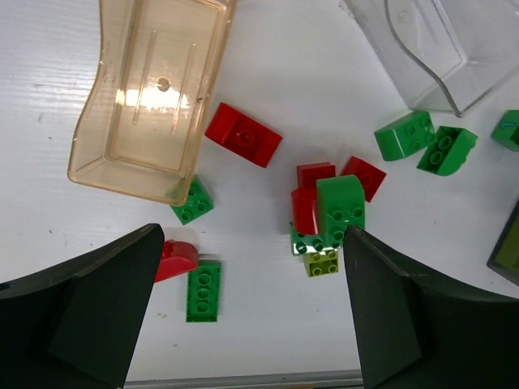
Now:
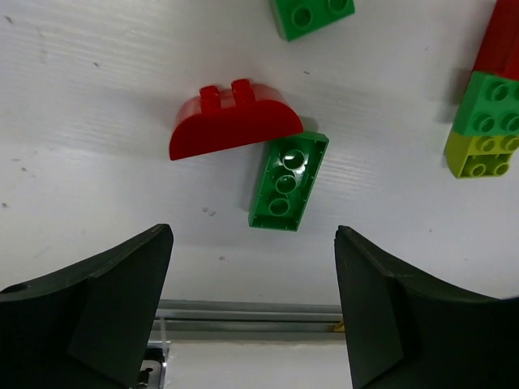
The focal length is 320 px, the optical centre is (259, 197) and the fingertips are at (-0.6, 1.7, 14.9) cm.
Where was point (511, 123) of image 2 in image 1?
[317, 246]
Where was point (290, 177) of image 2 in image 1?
[204, 289]
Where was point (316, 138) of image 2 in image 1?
[213, 266]
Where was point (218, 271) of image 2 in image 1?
[175, 355]
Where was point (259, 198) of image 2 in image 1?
[189, 303]
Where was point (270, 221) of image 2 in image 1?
[198, 317]
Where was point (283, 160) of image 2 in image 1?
[198, 280]
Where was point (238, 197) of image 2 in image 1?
[177, 304]
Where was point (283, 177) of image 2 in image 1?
[200, 290]
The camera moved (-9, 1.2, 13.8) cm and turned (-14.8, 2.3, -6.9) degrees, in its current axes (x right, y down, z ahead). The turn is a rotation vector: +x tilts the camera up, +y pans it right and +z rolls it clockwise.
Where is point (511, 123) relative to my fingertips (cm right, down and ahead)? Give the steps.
Match in image 1: (317, 246)
Lens distortion: small
Without the rotation = (317, 246) rotated by (14.8, -2.3, 6.9) degrees = (302, 169)
Disparity in x = 302 - 511 = -209 px
Pixels from centre = 302 - 259 = 43 px
Depth = (focal length * move right - pixels from centre * move ahead) / disparity = (320 * (-9) - 43 * 13.8) / (-209) = (-2880 - 593.4) / (-209) = -3473.4 / (-209) = 16.6 cm
Right of the camera: about 13.3 cm
Down from the camera: about -3.9 cm
From the fingertips = (right, down, depth) - fingertips = (13.3, -3.9, 16.6) - (-0.6, 1.7, 14.9) = (13.9, -5.6, 1.7) cm
Would the fingertips close on that exact spot? no
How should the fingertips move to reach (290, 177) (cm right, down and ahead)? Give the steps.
Match in image 1: (204, 289)
Lens distortion: small
Without the rotation = (204, 289) rotated by (14.8, -2.3, 6.9) degrees = (187, 197)
Disparity in x = 187 - 290 = -103 px
Pixels from centre = 187 - 259 = -72 px
Depth = (focal length * move right - pixels from centre * move ahead) / disparity = (320 * (-9) - (-72) * 13.8) / (-103) = (-2880 - (-993.6)) / (-103) = -1886.4 / (-103) = 18.3 cm
Right of the camera = (x - centre x) * depth / focal length = (290 - 259) * 18.3 / 320 = 1.8 cm
Down from the camera = (y - centre y) * depth / focal length = (177 - 197) * 18.3 / 320 = -1.1 cm
From the fingertips = (right, down, depth) - fingertips = (1.8, -1.1, 18.3) - (-0.6, 1.7, 14.9) = (2.4, -2.8, 3.4) cm
Would the fingertips close on that exact spot? no
